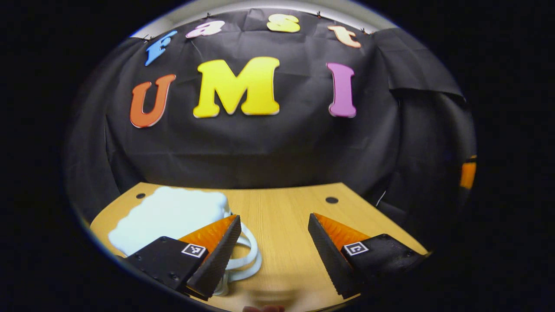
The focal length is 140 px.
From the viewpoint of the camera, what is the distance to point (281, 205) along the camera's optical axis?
0.466 m

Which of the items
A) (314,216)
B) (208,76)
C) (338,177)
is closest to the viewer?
(314,216)

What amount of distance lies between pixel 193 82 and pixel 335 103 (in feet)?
2.037

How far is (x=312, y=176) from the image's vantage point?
60.0cm

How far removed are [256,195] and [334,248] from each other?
483 mm

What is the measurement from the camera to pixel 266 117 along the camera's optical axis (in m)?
0.508

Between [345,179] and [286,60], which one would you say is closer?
[286,60]

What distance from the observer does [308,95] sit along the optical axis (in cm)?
50.2

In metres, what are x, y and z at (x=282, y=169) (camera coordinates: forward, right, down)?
(0.572, 0.023, 0.053)

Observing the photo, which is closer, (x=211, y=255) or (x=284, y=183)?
(x=211, y=255)

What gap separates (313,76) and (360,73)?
0.294 meters

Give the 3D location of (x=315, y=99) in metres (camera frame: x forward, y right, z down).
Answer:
(0.510, 0.160, -0.276)

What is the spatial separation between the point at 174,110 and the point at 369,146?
93.7 centimetres

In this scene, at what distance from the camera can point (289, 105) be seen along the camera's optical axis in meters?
0.505

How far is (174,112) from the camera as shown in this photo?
1.461 ft

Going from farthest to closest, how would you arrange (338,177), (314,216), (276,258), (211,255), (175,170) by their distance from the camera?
(338,177) → (175,170) → (276,258) → (314,216) → (211,255)

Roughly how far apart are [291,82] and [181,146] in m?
0.549

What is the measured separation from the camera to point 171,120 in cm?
45.2

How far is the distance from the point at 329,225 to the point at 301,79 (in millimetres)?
580

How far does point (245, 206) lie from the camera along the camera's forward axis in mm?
451

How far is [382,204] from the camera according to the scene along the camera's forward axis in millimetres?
544

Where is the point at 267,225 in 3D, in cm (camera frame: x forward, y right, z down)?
(35.5, -2.5, 22.1)

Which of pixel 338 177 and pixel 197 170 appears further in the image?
pixel 338 177
